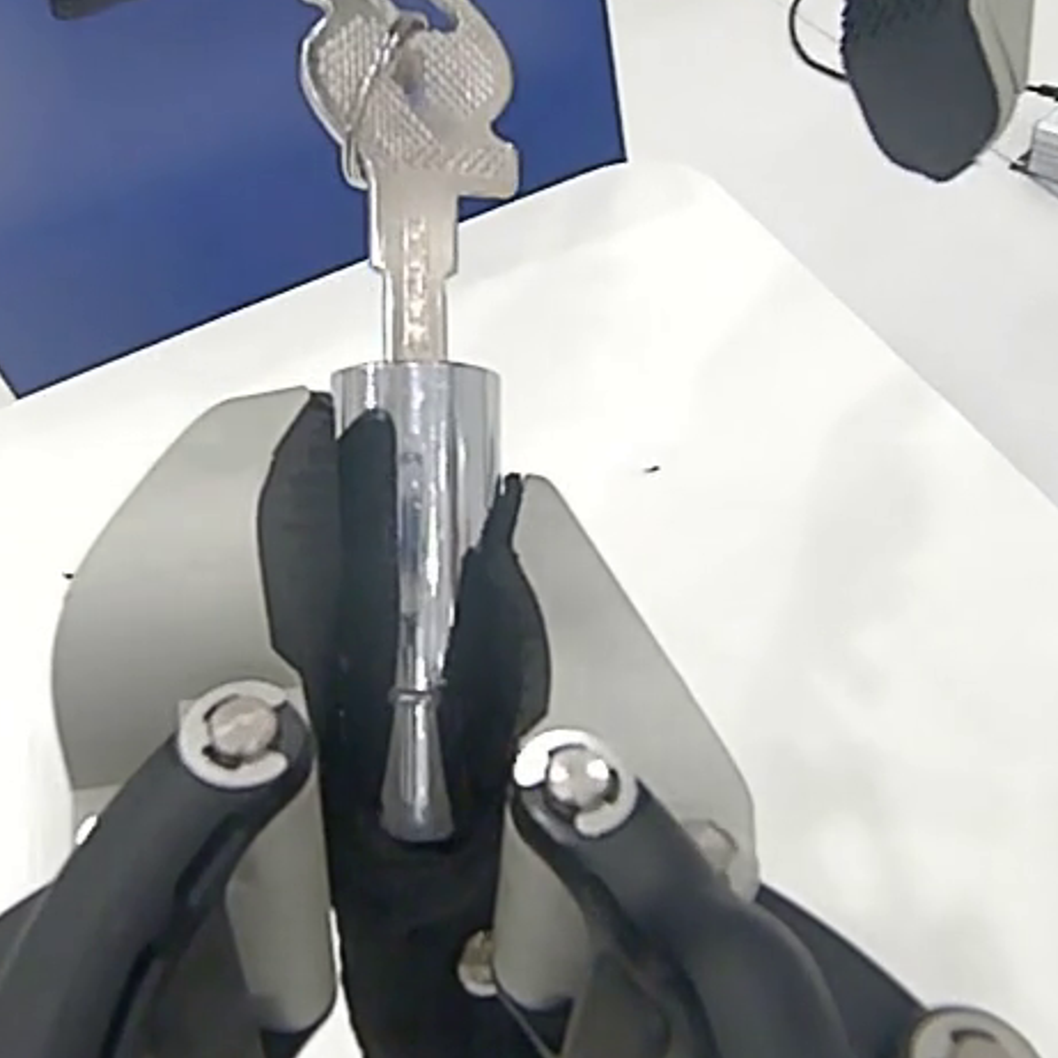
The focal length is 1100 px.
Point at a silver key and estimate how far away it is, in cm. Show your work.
Location: (400, 63)
Edges: (343, 154), (508, 143)
Span in pixels = √((508 - 343)² + (154 - 143)²) = 165 px
Physical span ≈ 2.0 cm
Distance from the camera = focal length · physical span / span in pixels = 1100 · 2.0 / 165 = 13.3 cm
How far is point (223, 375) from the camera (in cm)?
55.5
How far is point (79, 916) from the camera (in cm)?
7.2
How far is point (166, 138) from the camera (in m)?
0.590
